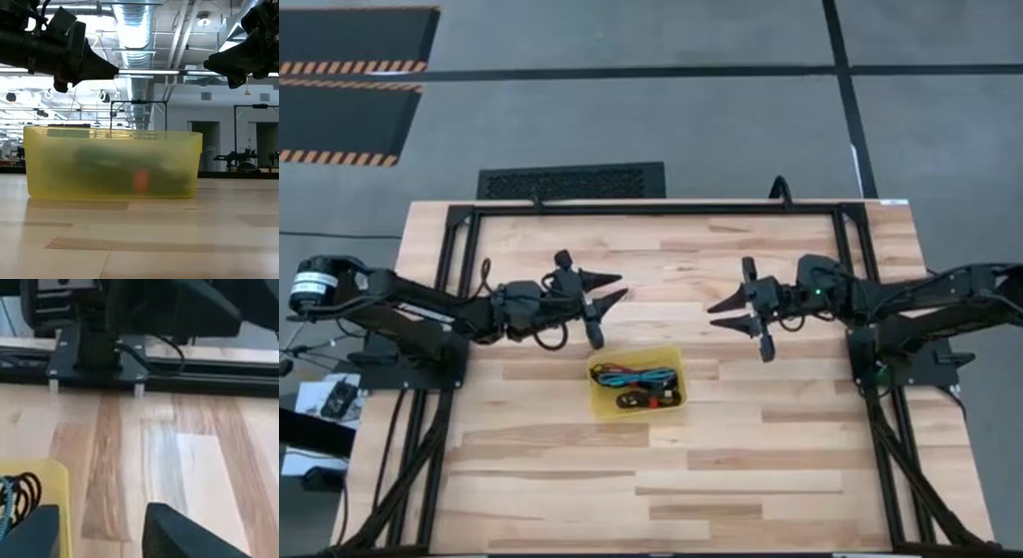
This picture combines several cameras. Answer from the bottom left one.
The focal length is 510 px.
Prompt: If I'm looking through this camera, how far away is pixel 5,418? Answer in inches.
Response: 22.1 in.

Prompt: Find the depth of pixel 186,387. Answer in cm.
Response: 65.8 cm.

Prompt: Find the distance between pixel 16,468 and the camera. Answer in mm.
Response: 361 mm.

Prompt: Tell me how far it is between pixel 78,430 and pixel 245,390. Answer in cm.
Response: 23.0 cm.

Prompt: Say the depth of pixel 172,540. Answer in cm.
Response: 8.6 cm.

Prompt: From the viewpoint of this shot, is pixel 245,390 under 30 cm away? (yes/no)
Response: No.

